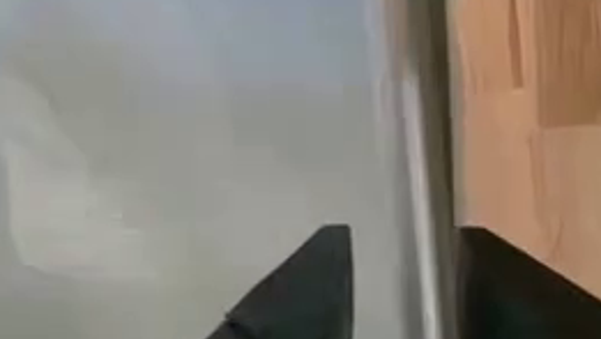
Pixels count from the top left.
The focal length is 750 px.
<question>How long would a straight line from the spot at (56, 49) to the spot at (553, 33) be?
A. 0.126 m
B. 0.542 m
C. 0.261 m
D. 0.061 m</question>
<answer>C.</answer>
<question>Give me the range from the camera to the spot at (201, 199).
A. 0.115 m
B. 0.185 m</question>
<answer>B.</answer>
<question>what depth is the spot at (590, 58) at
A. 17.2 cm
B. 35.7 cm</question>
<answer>B.</answer>
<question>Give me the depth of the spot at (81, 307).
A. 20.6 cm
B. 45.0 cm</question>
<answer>A.</answer>
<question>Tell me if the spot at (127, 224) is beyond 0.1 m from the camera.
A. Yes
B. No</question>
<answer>A.</answer>
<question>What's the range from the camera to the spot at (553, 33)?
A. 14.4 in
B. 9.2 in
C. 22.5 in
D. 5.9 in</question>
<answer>A.</answer>
